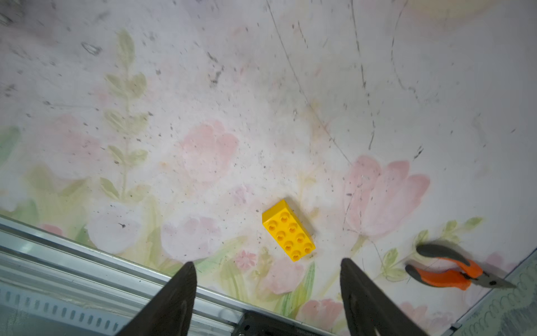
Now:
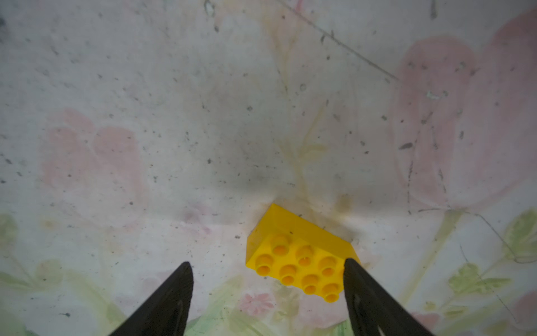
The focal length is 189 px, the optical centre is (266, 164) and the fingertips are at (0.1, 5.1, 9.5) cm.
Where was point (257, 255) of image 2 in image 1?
[270, 219]
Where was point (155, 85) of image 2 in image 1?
[260, 128]
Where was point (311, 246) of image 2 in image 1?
[297, 224]
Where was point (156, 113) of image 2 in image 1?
[253, 138]
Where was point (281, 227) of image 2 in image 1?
[287, 209]
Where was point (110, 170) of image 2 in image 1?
[216, 152]
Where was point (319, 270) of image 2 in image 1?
[296, 238]
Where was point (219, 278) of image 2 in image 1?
[234, 233]
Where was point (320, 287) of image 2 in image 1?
[292, 249]
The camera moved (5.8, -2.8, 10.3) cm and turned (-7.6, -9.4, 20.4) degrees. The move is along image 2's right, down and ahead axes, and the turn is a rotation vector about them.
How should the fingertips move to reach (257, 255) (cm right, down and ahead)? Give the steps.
In image 1: (270, 219)
Lens distortion: small
Corrected for the turn = (270, 219) rotated by (7.6, 9.4, -20.4) degrees = (315, 184)
Disparity in y = 184 - 255 = -71 px
Pixels from centre = 184 - 164 = 20 px
Depth = (focal length * move down - pixels from centre * move ahead) / disparity = (189 * (-2.8) - 20 * 10.3) / (-71) = (-529.2 - 206) / (-71) = -735.2 / (-71) = 10.4 cm
Right of the camera ≈ -0.5 cm
Down from the camera ≈ 4.6 cm
From the fingertips = (right, down, depth) - fingertips = (-0.5, 4.6, 10.4) - (0.1, 5.1, 9.5) = (-0.6, -0.5, 0.9) cm
Between the fingers? maybe
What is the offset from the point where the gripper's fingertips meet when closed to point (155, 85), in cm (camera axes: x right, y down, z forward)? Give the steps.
In image 1: (260, 128)
Lens distortion: small
Corrected for the turn = (260, 128) rotated by (7.6, 9.4, -20.4) degrees = (274, 101)
Disparity in x = 274 - 155 = 119 px
Pixels from centre = 274 - 266 = 8 px
Depth = (focal length * move right - pixels from centre * move ahead) / disparity = (189 * 5.8 - 8 * 10.3) / 119 = (1096.2 - 82.4) / 119 = 1013.8 / 119 = 8.5 cm
Right of the camera ≈ -5.0 cm
Down from the camera ≈ -3.4 cm
From the fingertips = (right, down, depth) - fingertips = (-5.0, -3.4, 8.5) - (0.1, 5.1, 9.5) = (-5.1, -8.5, -1.0) cm
Between the fingers? no
